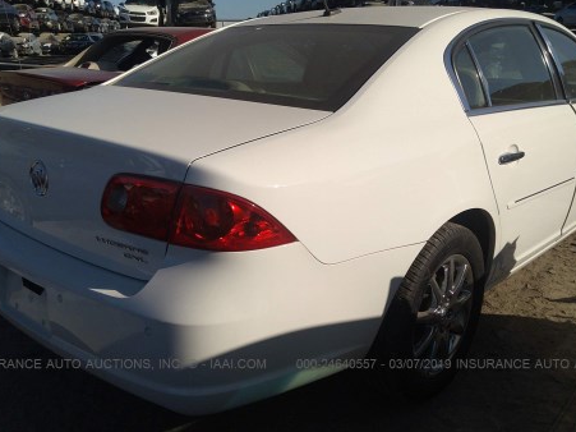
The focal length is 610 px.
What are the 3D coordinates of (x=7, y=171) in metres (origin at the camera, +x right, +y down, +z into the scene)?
(-1.06, -0.17, 2.33)

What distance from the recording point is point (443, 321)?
2.55 m

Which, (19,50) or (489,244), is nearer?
(489,244)

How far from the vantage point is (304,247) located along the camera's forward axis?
6.06ft

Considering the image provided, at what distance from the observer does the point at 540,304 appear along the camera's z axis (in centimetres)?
350

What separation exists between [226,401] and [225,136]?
82 centimetres

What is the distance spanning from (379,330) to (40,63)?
10.6 metres

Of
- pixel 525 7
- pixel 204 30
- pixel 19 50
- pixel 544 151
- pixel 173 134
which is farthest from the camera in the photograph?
pixel 525 7

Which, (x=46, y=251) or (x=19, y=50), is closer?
(x=46, y=251)

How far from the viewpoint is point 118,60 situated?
20.2 ft

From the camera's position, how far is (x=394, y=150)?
2.14 meters

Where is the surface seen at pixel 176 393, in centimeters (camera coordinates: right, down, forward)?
(-33, 52, 182)

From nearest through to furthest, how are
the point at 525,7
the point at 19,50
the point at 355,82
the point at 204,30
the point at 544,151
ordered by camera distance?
the point at 355,82 → the point at 544,151 → the point at 204,30 → the point at 19,50 → the point at 525,7

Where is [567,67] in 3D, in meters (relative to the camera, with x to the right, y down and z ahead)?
(1.57, -0.83, 3.43)

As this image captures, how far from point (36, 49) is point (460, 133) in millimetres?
28323

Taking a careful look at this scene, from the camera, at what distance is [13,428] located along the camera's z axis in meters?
2.38

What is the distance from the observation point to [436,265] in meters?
2.30

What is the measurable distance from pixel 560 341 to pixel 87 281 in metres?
2.35

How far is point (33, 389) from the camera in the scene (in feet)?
8.65

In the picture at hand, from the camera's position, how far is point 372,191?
6.62 feet

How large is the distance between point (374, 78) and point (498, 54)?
3.28 feet

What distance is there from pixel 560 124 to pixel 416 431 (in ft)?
5.49
